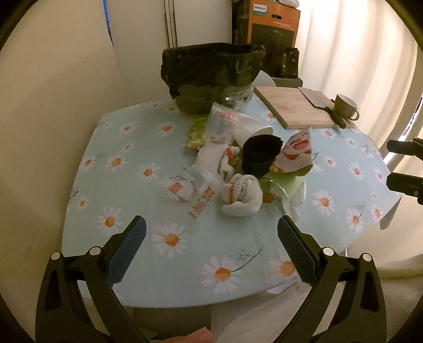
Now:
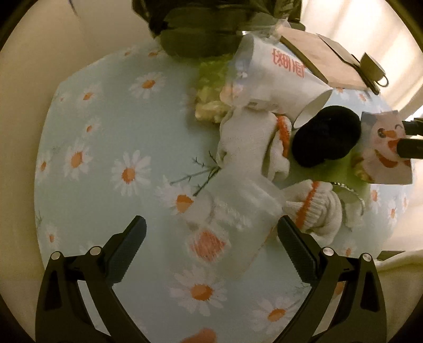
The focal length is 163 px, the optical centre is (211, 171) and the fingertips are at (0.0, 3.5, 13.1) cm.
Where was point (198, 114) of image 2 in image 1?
[189, 145]
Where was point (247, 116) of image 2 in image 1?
[211, 145]
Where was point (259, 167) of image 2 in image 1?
[215, 169]
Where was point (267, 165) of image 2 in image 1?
[219, 168]
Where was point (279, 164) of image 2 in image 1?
[225, 167]
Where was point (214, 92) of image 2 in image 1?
[199, 134]
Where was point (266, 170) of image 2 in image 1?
[219, 171]
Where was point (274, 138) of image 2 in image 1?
[224, 155]
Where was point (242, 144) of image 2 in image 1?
[206, 157]
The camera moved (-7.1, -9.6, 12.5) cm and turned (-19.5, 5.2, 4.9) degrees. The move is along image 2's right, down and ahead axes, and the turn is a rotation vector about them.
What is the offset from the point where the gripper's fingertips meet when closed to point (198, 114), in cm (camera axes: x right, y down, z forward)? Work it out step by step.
Same point in image 1: (189, 145)
Lens distortion: small
With the camera's turn undone = (189, 145) rotated by (19.5, -5.2, -4.9) degrees = (165, 84)
Disparity in x = 165 - 198 = -33 px
Pixels from centre = 165 - 211 = -46 px
Depth = (focal length * move right - pixels from centre * move ahead) / disparity = (163 * (-7.1) - (-46) * 12.5) / (-33) = (-1157.3 - (-575)) / (-33) = -582.3 / (-33) = 17.6 cm
Right of the camera: about -1.4 cm
Down from the camera: about -6.5 cm
Offset = (right, down, depth) - fingertips = (-1.4, -6.5, 17.6) - (0.0, 3.5, 13.1) = (-1.4, -10.0, 4.5) cm
Between the fingers? no
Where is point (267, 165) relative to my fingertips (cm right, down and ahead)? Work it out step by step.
Same point in image 1: (219, 168)
Lens distortion: small
With the camera's turn undone = (219, 168) rotated by (19.5, -5.2, -4.9) degrees = (201, 110)
Disparity in x = 201 - 267 = -66 px
Pixels from centre = 201 - 211 = -10 px
Depth = (focal length * move right - pixels from centre * move ahead) / disparity = (163 * (-7.1) - (-10) * 12.5) / (-66) = (-1157.3 - (-125)) / (-66) = -1032.3 / (-66) = 15.6 cm
Right of the camera: about 5.5 cm
Down from the camera: about -0.6 cm
Offset = (right, down, depth) - fingertips = (5.5, -0.6, 15.6) - (0.0, 3.5, 13.1) = (5.5, -4.1, 2.5) cm
Between the fingers? no
